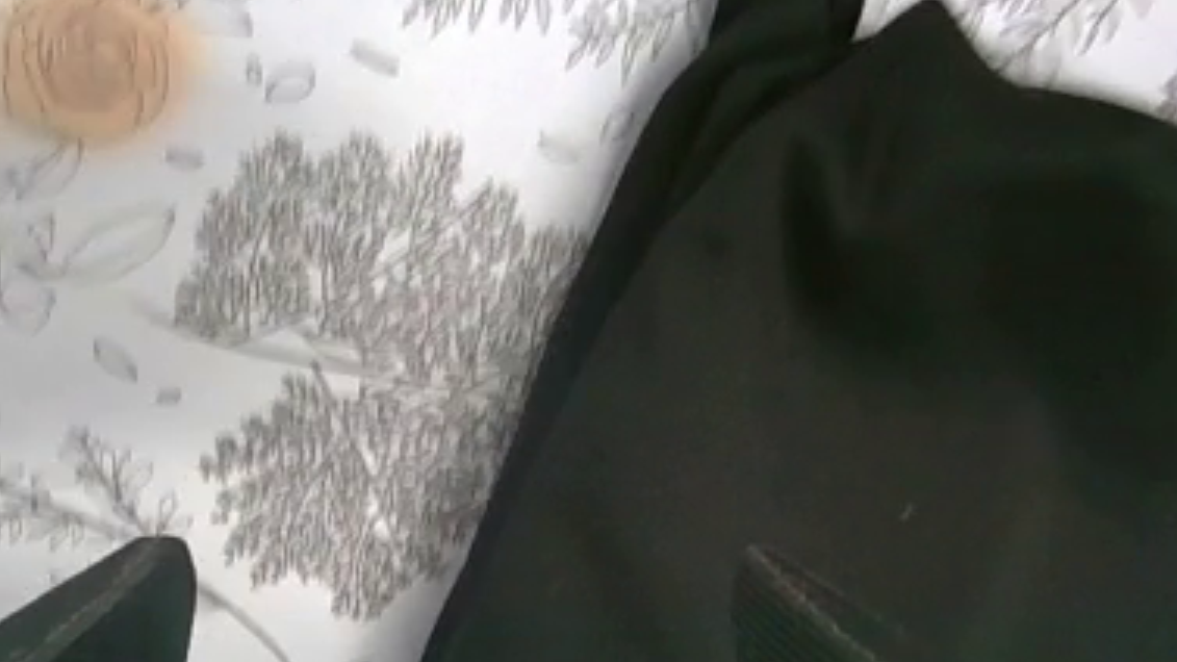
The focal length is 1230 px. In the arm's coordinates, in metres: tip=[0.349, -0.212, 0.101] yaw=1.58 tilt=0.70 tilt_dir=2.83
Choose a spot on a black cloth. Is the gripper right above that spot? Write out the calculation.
Black cloth: pixel (928, 326)
Spot straight below the gripper: (343, 428)
Gap right in the picture ≈ 0.100 m
Gap up in the picture ≈ 0.020 m
Picture right, in the arm's axes = (cos(yaw), sin(yaw)) = (cos(1.58), sin(1.58)) = (-0.009, 1.000)
Picture up, in the arm's axes = (-sin(yaw), cos(yaw)) = (-1.000, -0.009)
Move = gap right · picture right + gap up · picture up = 0.100 · (-0.009, 1.000) + 0.020 · (-1.000, -0.009) = (-0.021, 0.100) m
Goal = tip + move = (0.349, -0.212) + (-0.021, 0.100) = (0.328, -0.112) m
Length of the move = √((-0.021)² + 0.100²) = 0.102 m
Lined up (within 0.02 m)? 0.102 ≥ 0.02, so no
